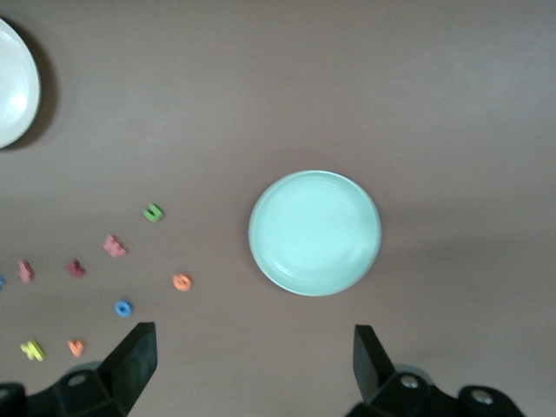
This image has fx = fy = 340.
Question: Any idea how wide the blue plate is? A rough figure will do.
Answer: ~0.20 m

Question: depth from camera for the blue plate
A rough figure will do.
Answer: ~0.54 m

